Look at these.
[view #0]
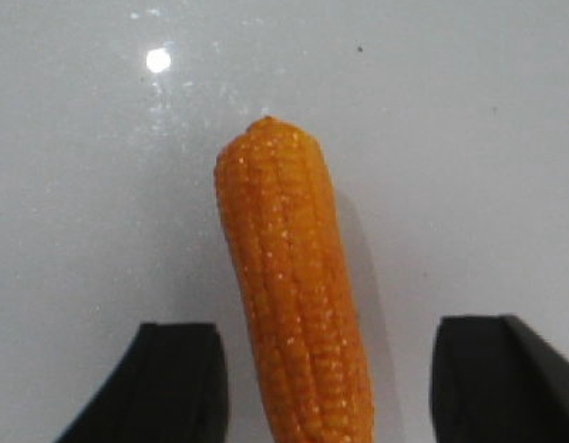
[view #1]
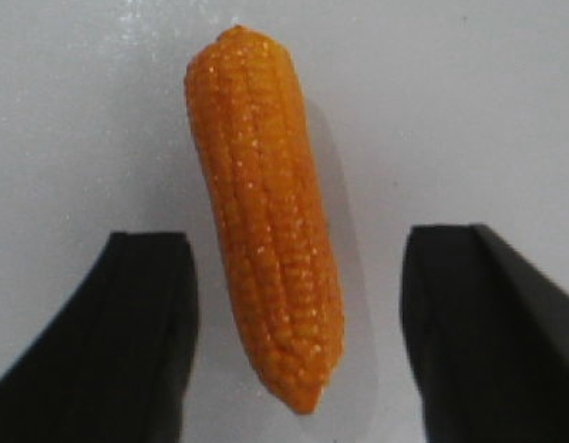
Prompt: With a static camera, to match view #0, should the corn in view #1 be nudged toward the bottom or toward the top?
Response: Toward the bottom

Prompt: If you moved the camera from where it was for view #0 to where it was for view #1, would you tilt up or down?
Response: Down

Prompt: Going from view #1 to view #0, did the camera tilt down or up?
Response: Up

